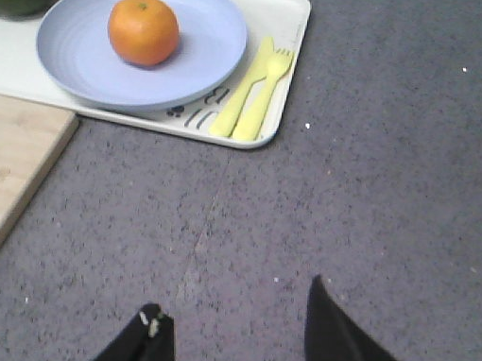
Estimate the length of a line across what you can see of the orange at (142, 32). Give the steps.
Physical size ~ 7.1 cm
Edge pixels: (109, 32), (179, 32)
Size in pixels = 179 - 109 = 70 px
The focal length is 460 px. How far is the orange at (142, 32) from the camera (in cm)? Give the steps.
Depth = focal length * physical size / size in pixels = 460 * 7.1 / 70 = 46.7 cm
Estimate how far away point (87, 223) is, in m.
0.402
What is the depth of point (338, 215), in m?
0.412
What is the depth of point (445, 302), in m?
0.368
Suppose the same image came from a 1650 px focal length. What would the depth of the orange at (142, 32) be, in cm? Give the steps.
Depth = focal length * physical size / size in pixels = 1650 * 7.1 / 70 = 167.4 cm
